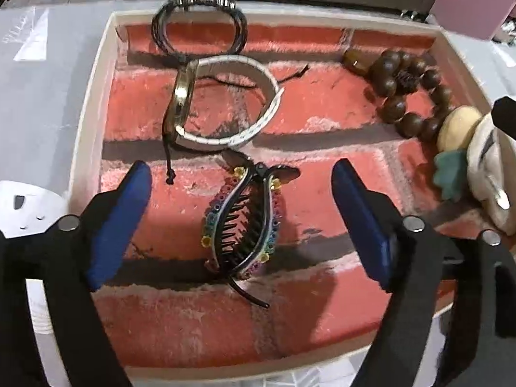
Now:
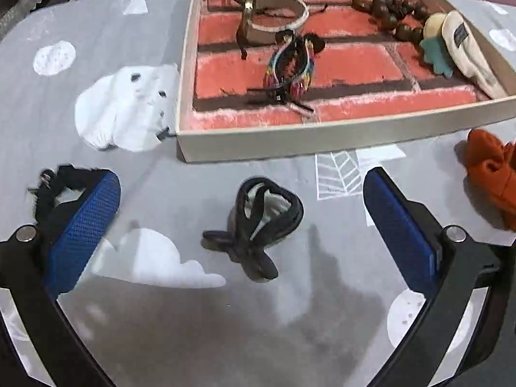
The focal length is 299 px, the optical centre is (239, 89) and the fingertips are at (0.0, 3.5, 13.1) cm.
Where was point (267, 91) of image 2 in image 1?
[202, 267]
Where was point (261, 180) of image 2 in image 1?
out of view
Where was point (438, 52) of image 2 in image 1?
[454, 170]
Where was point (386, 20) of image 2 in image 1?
[391, 106]
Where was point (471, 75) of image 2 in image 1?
[482, 199]
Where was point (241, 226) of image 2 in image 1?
out of view
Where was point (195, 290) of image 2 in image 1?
out of view
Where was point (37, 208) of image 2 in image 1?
out of view
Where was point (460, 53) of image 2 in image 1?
[480, 174]
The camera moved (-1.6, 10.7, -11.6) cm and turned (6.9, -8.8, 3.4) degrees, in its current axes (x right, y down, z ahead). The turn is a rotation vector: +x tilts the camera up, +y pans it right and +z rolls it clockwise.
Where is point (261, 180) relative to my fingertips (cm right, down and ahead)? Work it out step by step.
Match in image 1: out of view, so can't triangulate
Estimated depth ~ 14.8 cm
Right of the camera ~ 1.1 cm
Down from the camera ~ 4.7 cm
Offset = (right, down, depth) - fingertips = (1.1, 4.7, 14.8) - (0.0, 3.5, 13.1) = (1.1, 1.2, 1.7) cm
Would closing now pinch that exact spot? maybe
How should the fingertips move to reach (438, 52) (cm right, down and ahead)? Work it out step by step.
Match in image 1: (454, 170)
Lens distortion: too large to triangulate
Estimated depth ~ 25.2 cm
Right of the camera ~ 20.2 cm
Down from the camera ~ -3.7 cm
Offset = (right, down, depth) - fingertips = (20.2, -3.7, 25.2) - (0.0, 3.5, 13.1) = (20.2, -7.2, 12.1) cm
Would closing now pinch that exact spot? no
